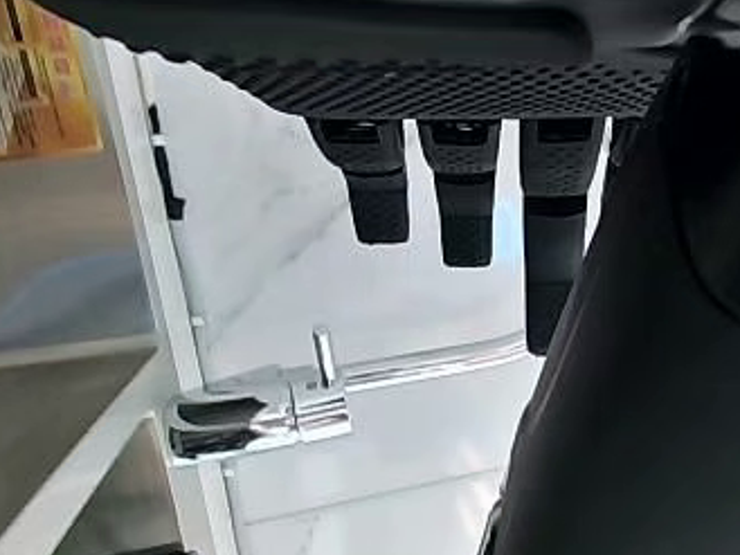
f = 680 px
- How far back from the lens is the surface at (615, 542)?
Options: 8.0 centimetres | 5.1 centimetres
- 8.0 centimetres
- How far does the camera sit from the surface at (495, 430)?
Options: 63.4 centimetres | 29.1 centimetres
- 63.4 centimetres
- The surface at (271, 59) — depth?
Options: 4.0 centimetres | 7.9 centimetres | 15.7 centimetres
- 7.9 centimetres
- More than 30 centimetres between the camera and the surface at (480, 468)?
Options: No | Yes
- Yes
